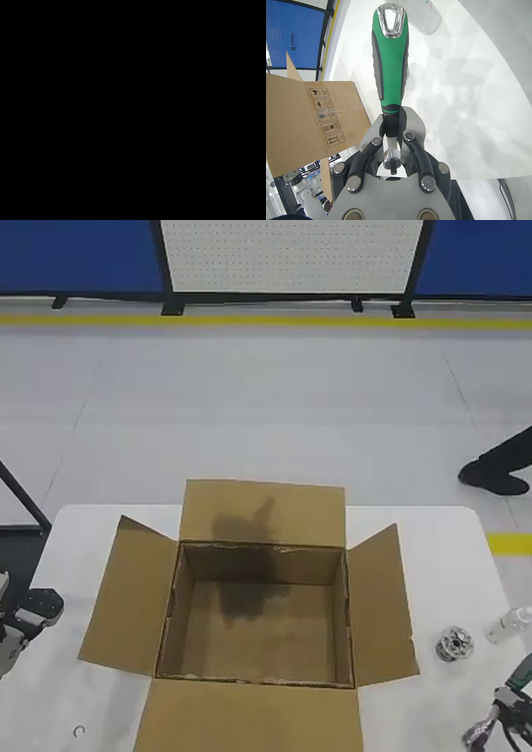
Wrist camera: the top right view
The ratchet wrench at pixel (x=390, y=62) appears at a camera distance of 8 cm.
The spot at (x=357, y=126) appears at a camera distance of 34 cm.
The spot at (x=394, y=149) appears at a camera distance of 12 cm.
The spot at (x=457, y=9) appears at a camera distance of 14 cm.
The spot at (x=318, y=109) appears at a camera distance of 29 cm.
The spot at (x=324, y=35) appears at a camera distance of 198 cm.
